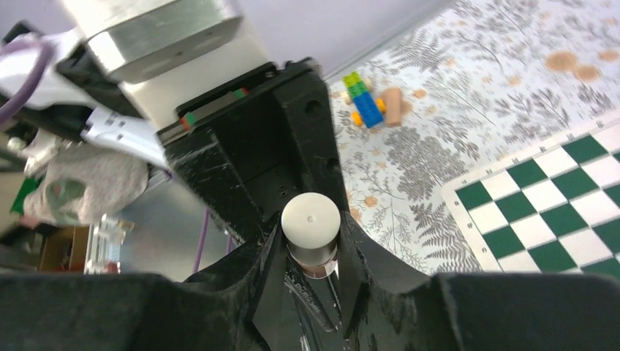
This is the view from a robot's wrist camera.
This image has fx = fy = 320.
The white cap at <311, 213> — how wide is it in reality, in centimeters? 2.3
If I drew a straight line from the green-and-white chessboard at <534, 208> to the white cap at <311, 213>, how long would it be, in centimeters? 40.8
